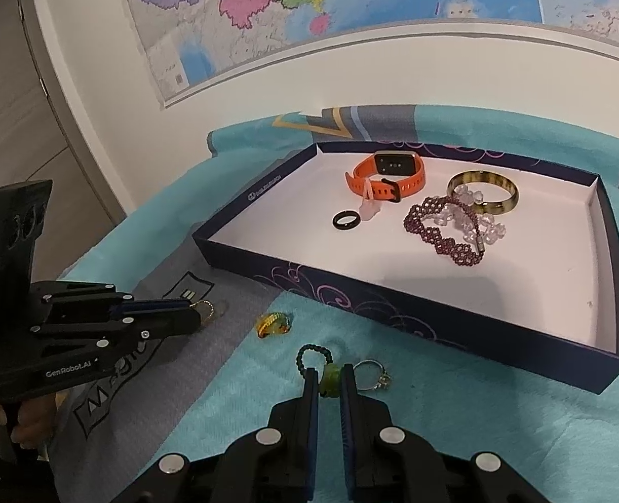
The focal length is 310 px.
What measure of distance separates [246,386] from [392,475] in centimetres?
11.2

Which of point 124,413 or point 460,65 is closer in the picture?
point 124,413

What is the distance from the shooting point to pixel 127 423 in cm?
15.2

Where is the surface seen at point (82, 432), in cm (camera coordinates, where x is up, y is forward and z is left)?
(-12.1, 15.1, 17.0)

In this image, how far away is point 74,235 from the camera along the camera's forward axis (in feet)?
3.586

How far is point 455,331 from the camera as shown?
4.98 inches

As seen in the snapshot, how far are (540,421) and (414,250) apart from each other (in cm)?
13.2

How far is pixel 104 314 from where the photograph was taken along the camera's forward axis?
176mm

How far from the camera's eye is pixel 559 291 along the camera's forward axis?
137mm

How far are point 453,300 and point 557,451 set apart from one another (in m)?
0.100

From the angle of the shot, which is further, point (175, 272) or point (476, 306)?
point (175, 272)

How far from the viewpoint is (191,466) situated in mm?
62

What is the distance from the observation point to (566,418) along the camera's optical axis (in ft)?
0.281

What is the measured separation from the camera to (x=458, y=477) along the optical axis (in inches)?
2.20

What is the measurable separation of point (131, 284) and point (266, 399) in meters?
0.218

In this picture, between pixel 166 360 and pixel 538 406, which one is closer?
pixel 538 406

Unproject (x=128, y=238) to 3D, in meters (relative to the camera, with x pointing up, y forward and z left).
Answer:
(0.027, 0.387, 0.255)

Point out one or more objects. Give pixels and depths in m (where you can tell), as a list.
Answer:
- shallow dark box (426, 315): 0.133 m
- map (324, 1)
- yellow-green pendant (330, 381): 0.125 m
- bedcover (501, 436): 0.094 m
- metal ring (370, 374)
